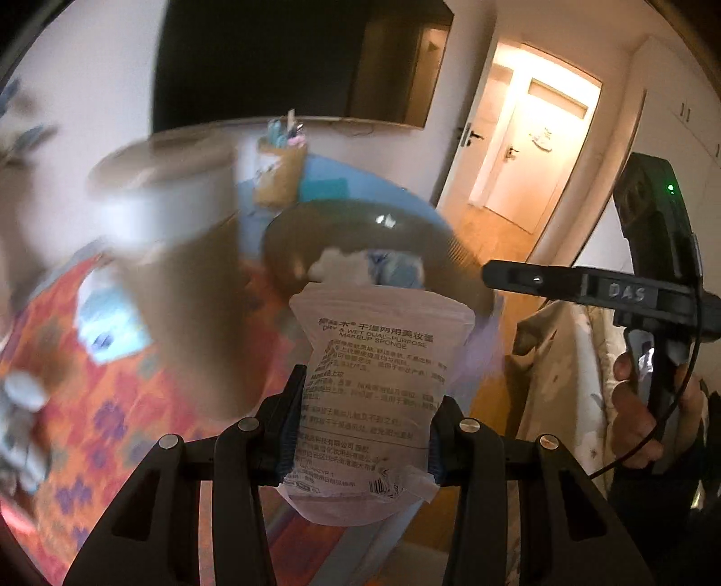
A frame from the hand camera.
- How far is it from the spot at pixel 468,236 over to the spot at pixel 326,109? Measure in mm. Leave out the unit.
= 2320
- How far away from the viewer does the spot at pixel 485,288 sit? Measure in mm. Leave out the unit.
= 315
- Is the spot at pixel 176,202 nearer the camera than the spot at pixel 545,278 is?
= Yes
- depth of the spot at pixel 468,236
Measure in mm. Leave out the unit.
= 2496
- Need depth of the spot at pixel 254,322 from the camera. Measure in mm. Leave out the unit.
= 277
